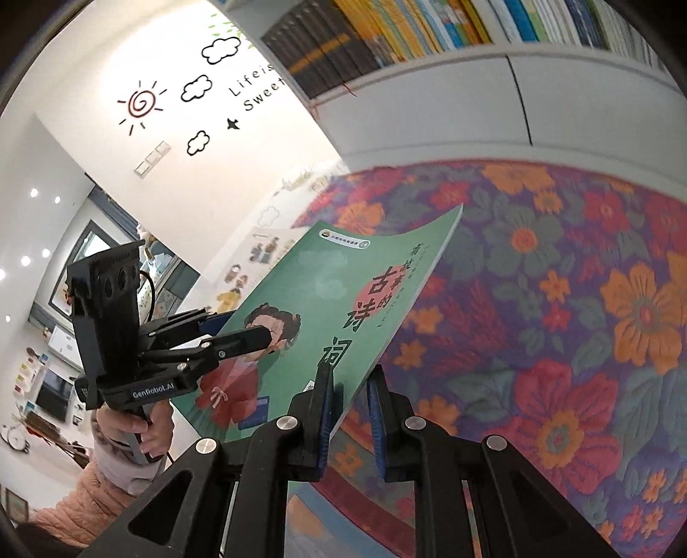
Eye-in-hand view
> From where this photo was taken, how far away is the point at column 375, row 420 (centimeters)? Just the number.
8.5
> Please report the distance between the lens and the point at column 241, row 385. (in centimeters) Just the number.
18.4
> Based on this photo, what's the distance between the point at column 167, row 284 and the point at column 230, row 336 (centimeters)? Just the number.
174.7
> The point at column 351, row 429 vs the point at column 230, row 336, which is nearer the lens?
point at column 230, row 336
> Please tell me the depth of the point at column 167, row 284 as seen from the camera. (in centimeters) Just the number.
150.8
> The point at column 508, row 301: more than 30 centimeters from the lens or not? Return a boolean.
False
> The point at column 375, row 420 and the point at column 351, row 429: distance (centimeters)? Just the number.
16.8
